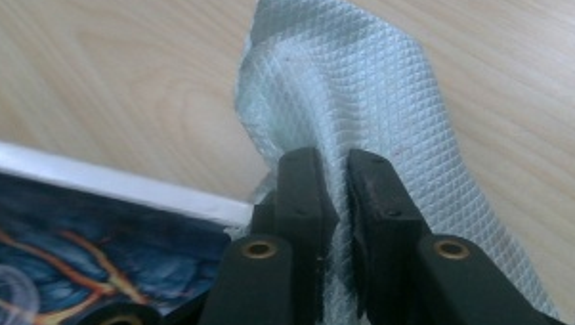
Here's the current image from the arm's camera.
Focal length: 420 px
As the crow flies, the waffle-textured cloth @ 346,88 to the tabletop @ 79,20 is 196 millimeters.
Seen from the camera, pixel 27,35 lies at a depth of 245 millimeters.
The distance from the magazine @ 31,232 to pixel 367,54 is 149 millimeters.
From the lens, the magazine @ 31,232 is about 169 millimeters away.
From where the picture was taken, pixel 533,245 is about 154 millimeters away.
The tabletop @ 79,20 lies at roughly 247 millimeters from the camera.
